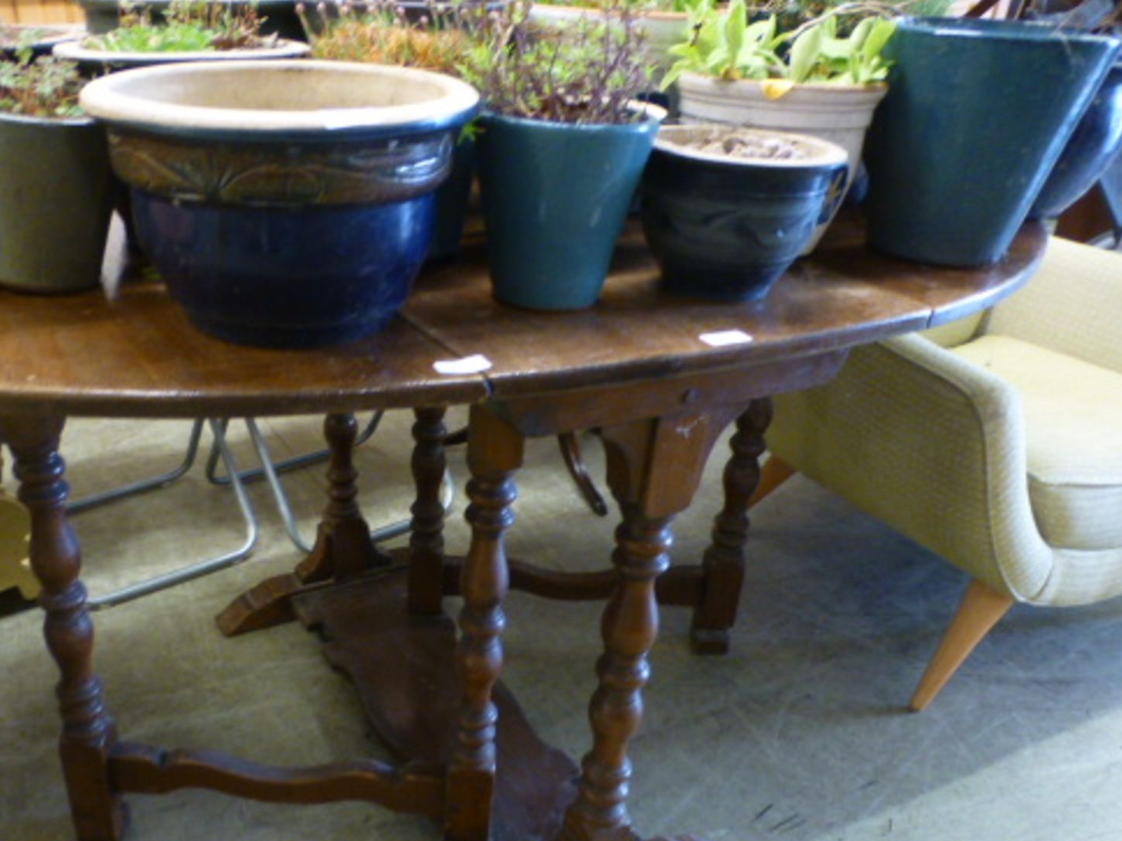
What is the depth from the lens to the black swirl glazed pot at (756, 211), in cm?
90.7
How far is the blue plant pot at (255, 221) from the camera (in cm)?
75.2
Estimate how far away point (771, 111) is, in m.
1.022
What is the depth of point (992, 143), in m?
1.009
